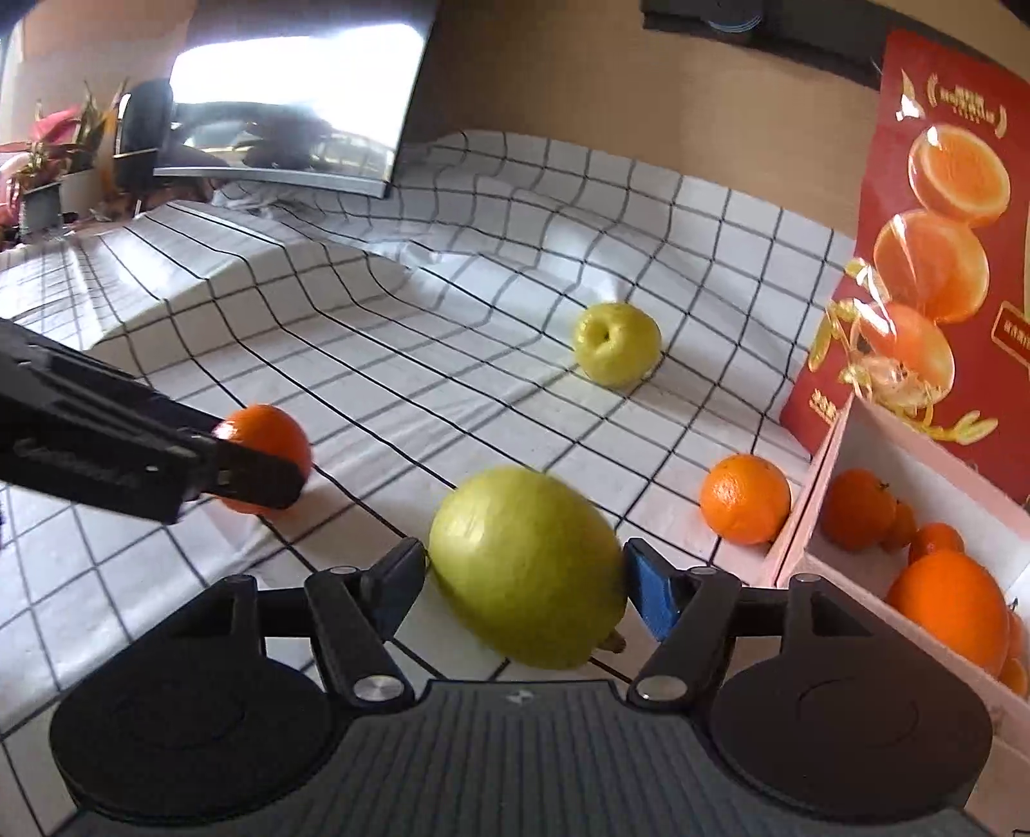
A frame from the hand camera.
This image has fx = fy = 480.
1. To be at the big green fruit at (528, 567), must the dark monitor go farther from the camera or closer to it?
closer
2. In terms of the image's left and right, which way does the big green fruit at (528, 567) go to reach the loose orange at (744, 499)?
right
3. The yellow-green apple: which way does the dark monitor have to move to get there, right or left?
right
